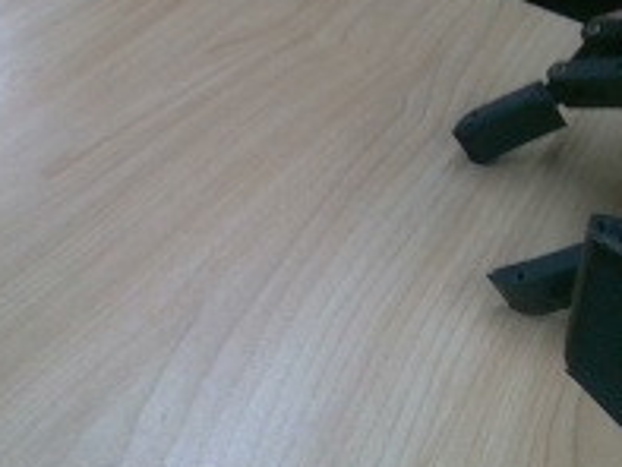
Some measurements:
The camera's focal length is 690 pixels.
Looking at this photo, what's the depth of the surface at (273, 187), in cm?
Looks like 29.3cm.
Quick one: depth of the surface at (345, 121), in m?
Approximately 0.330m.
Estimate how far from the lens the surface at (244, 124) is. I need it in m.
The camera is 0.315m from the surface at (244, 124).
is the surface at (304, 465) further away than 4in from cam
Yes
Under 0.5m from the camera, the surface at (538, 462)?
Yes
